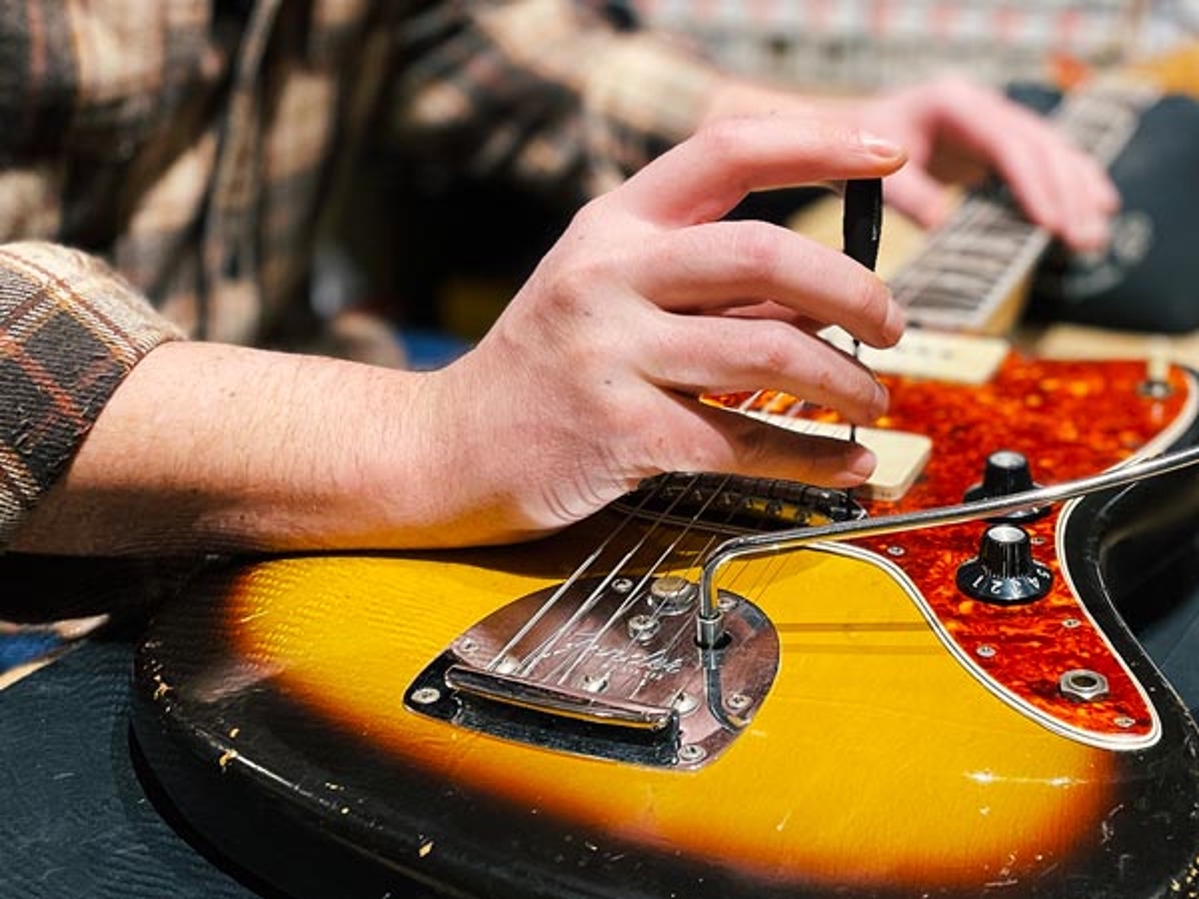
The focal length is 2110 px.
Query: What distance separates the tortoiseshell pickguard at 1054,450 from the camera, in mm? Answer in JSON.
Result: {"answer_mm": 727}
